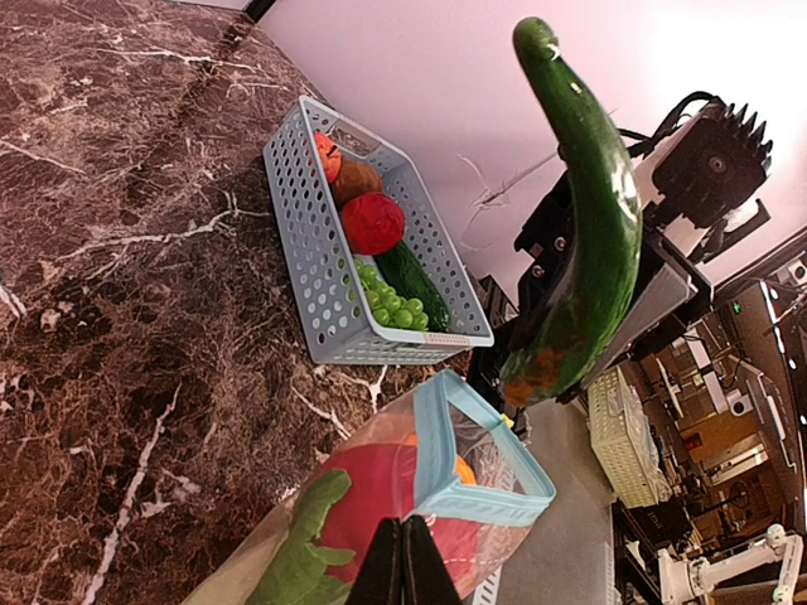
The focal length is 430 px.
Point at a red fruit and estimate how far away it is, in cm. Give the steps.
Location: (373, 221)
Edges: (364, 194), (384, 252)
Size in the image = √((384 - 364)² + (252 - 194)²) = 61 px
True size ≈ 6.9 cm
Depth = focal length · true size / size in the image = 430 · 6.9 / 61 = 48.6 cm
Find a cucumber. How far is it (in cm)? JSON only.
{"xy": [586, 314], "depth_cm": 11.6}
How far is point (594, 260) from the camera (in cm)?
10.4
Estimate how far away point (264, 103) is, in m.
0.529
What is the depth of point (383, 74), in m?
0.722
